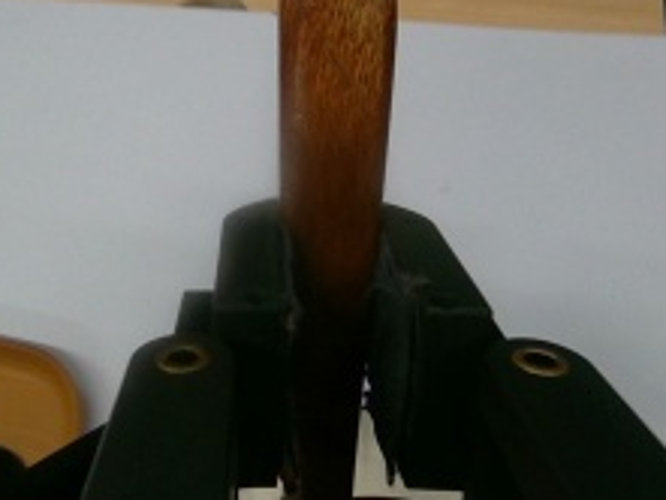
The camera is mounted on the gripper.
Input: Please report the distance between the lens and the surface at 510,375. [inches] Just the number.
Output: 2.8
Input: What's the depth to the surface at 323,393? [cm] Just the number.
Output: 9.5
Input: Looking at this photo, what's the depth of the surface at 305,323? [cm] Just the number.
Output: 9.1
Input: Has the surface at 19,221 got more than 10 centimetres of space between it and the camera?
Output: yes
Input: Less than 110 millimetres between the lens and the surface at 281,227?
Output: yes
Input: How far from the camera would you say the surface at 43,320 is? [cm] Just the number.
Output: 26.1
